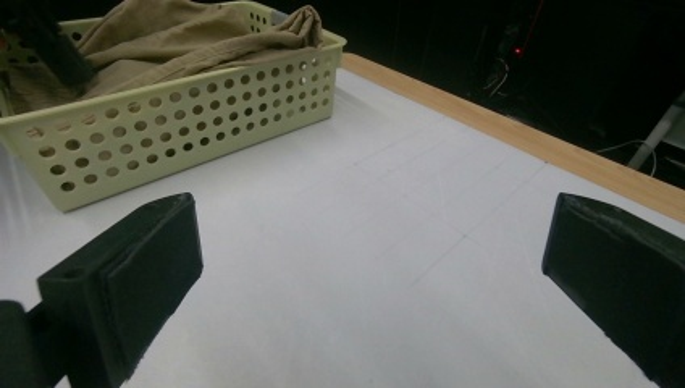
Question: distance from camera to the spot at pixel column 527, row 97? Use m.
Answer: Close to 1.753 m.

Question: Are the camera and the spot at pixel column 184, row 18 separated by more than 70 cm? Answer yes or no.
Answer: No.

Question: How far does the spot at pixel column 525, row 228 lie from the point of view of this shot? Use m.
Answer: 0.276 m from the camera.

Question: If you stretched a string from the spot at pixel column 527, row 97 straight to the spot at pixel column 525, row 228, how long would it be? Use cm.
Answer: About 174.8 cm, straight-line.

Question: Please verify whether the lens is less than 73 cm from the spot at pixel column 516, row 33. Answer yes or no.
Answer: No.

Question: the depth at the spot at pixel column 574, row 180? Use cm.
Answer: Somewhere near 32.8 cm.

